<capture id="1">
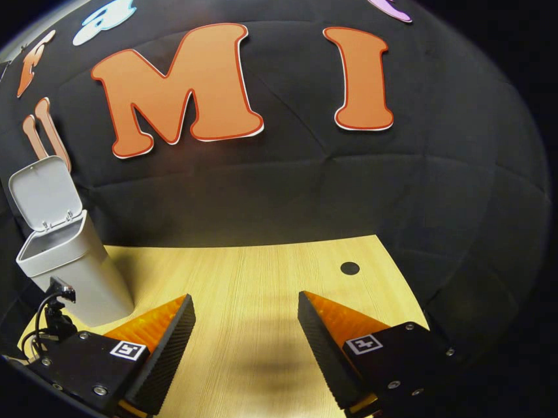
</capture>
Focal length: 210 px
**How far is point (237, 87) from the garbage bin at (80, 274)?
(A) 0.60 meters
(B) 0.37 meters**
(A)

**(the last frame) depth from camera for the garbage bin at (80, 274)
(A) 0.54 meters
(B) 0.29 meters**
(B)

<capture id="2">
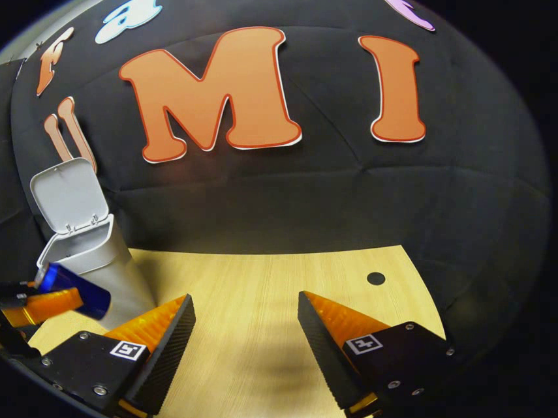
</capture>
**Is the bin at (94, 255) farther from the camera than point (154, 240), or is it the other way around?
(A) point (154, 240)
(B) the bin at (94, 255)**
(A)

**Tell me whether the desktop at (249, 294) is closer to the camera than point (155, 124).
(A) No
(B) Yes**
(A)

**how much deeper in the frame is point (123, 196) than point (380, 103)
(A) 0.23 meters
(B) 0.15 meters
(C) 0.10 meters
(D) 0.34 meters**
(B)

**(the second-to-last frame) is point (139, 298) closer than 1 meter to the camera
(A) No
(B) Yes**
(B)

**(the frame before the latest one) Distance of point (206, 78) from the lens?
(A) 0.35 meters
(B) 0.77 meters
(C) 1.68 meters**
(A)

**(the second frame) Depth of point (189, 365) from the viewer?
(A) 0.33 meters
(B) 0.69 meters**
(A)

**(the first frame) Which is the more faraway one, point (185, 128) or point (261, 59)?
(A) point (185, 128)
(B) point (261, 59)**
(A)

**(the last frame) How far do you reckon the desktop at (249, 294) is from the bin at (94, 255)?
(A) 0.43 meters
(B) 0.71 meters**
(A)

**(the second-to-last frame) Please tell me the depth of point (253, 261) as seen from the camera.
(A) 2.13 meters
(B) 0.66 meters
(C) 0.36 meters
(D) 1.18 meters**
(B)

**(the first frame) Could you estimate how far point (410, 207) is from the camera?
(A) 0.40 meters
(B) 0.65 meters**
(B)

